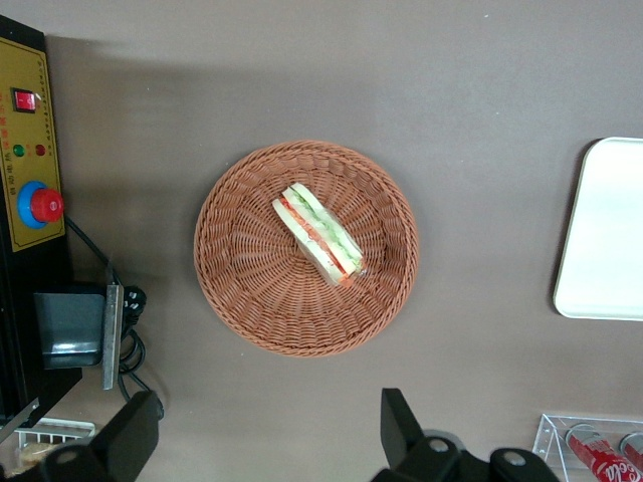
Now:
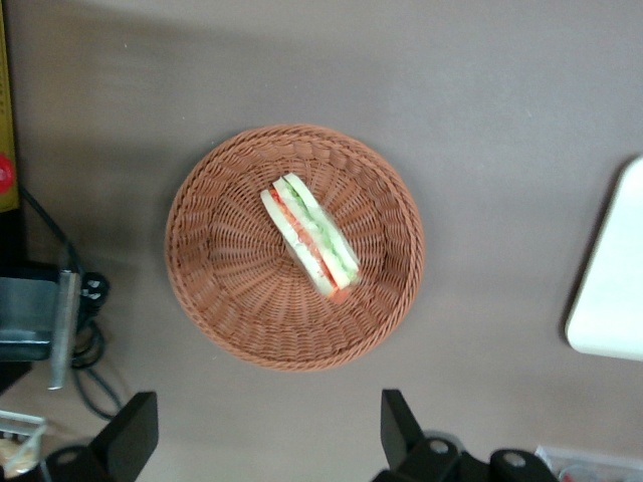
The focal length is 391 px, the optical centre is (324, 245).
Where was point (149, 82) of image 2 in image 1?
[169, 118]
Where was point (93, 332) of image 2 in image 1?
[134, 340]
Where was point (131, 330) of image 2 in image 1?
[166, 336]
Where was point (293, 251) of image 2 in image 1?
[305, 248]
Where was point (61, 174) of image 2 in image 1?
[99, 202]
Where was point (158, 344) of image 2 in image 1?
[191, 346]
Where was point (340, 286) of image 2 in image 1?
[348, 272]
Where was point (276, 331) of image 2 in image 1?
[296, 323]
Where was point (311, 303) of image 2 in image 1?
[324, 295]
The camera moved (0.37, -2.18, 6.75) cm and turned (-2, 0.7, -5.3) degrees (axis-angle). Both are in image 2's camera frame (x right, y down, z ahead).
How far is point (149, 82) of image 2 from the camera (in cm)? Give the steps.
In image 1: (169, 118)
Lens distortion: small
With the camera's turn undone = (169, 118) rotated by (2, -0.7, 5.3) degrees = (175, 88)
Parallax in x = 175 - 149 = 26 px
Pixels from centre = 175 - 324 = -149 px
Depth = (focal length * move right - pixels from centre * move ahead) / parallax = (391 * 0.37 - (-149) * 6.75) / 26 = (144.67 - (-1005.75)) / 26 = 1150.42 / 26 = 44.2 cm
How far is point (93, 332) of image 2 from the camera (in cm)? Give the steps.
In image 1: (134, 340)
Lens distortion: small
With the camera's turn undone = (134, 340) rotated by (2, -0.7, 5.3) degrees = (122, 308)
Parallax in x = 122 - 93 = 29 px
Pixels from centre = 122 - 324 = -202 px
Depth = (focal length * move right - pixels from centre * move ahead) / parallax = (391 * 0.37 - (-202) * 6.75) / 29 = (144.67 - (-1363.5)) / 29 = 1508.17 / 29 = 52.0 cm
